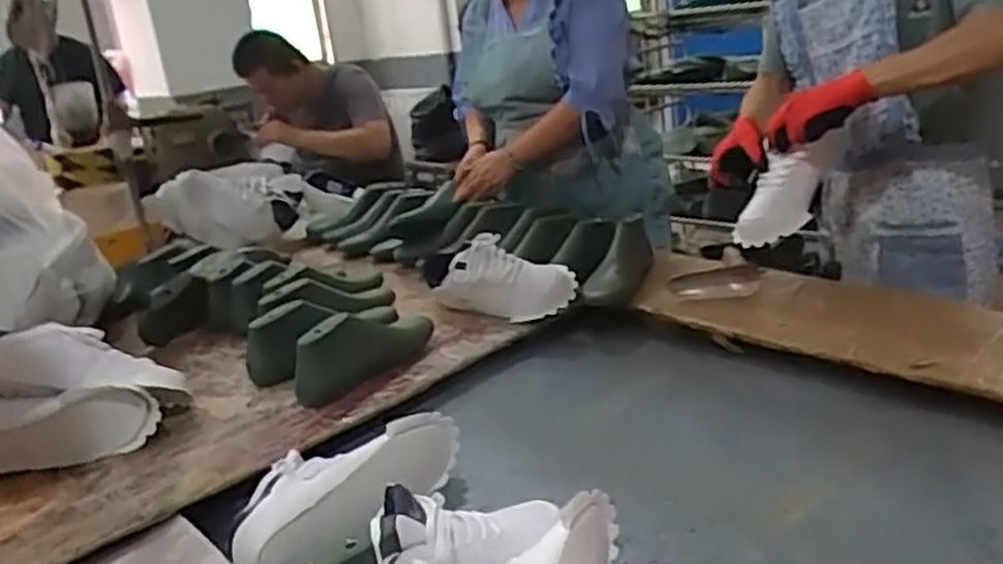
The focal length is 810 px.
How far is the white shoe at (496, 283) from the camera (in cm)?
136.7
